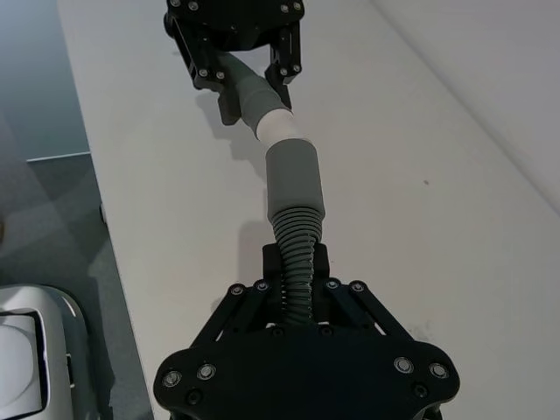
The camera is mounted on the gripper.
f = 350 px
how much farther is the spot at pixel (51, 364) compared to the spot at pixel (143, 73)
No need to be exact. 165 mm
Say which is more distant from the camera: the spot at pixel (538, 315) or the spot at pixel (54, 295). the spot at pixel (54, 295)
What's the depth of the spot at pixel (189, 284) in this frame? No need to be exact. 236 mm
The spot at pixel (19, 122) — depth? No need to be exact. 897 mm
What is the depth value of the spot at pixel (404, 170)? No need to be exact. 342 mm
